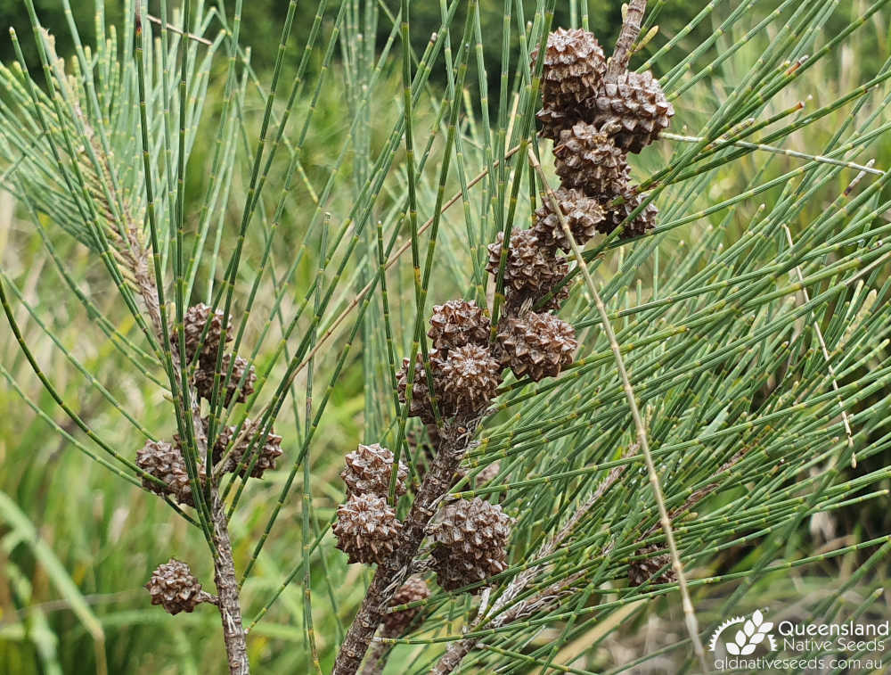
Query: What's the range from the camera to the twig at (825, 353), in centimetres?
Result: 22.8
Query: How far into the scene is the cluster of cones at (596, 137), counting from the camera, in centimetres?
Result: 20.3
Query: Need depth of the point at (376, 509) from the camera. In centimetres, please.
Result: 21.7
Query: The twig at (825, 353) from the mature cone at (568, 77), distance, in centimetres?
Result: 7.3
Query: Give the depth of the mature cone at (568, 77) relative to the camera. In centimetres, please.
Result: 20.3
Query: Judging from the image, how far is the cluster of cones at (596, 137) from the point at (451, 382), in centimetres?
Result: 4.7
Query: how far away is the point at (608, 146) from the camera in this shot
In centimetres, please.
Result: 20.3
